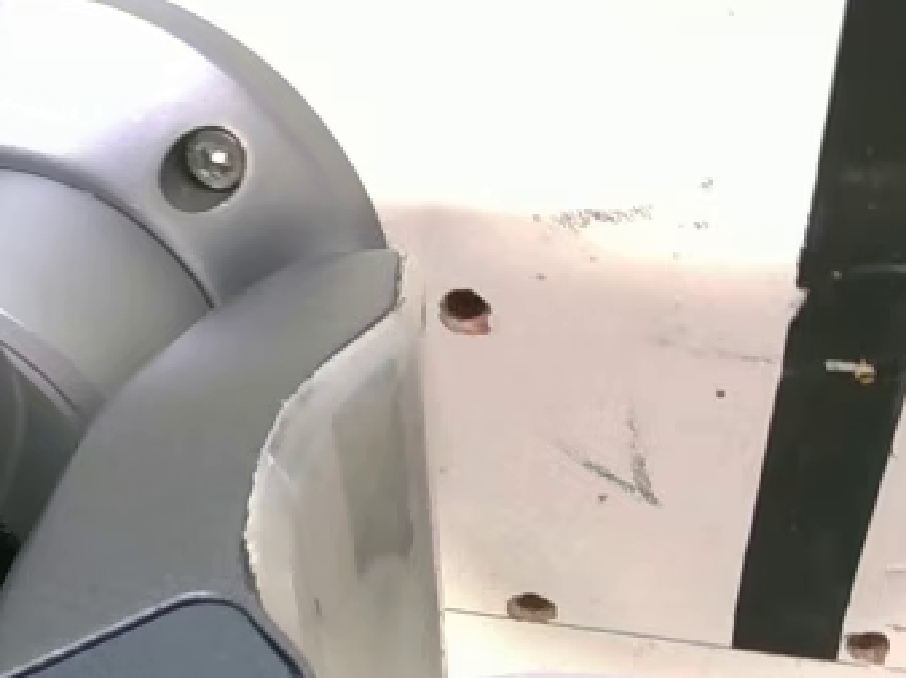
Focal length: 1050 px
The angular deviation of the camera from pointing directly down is 34 degrees.
